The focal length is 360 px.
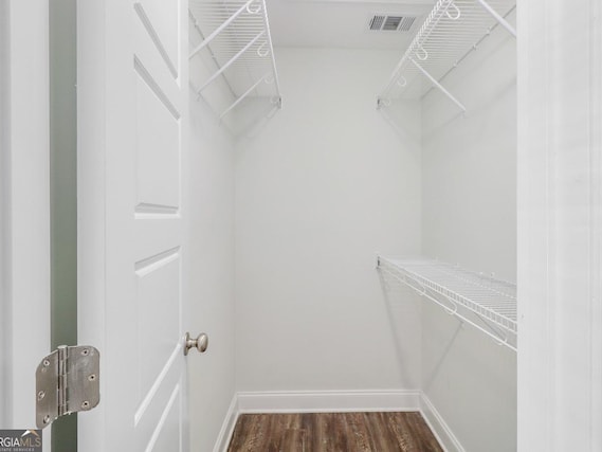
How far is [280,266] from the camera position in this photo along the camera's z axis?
2.46m

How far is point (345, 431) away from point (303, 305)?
80 centimetres

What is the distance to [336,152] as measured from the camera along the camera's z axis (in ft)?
8.01

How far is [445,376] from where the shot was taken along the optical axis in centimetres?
204

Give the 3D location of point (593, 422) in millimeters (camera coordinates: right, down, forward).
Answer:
(308, 208, 368)

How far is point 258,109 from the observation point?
244 cm

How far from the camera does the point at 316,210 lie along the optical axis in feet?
8.04

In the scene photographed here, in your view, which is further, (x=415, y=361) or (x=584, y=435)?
(x=415, y=361)

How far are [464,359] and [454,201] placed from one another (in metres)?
0.83

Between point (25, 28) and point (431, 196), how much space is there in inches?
87.4

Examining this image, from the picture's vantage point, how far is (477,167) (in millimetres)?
1709

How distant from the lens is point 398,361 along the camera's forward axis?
95.7 inches

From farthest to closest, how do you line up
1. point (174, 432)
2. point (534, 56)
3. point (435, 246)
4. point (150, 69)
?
point (435, 246) > point (174, 432) > point (150, 69) > point (534, 56)

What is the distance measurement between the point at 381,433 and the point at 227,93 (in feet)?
7.37

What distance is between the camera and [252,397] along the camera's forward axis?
2425 millimetres

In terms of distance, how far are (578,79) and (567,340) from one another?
0.29 metres

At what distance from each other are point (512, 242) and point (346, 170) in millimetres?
1243

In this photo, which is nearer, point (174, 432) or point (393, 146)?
point (174, 432)

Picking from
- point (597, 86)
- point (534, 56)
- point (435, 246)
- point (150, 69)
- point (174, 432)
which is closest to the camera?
point (597, 86)

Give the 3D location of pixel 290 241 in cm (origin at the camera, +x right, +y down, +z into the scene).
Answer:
(-7, 11, 245)

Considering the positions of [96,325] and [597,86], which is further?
[96,325]

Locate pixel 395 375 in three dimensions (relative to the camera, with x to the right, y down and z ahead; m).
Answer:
(0.64, 1.02, 2.43)

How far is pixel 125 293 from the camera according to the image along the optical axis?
22.7 inches
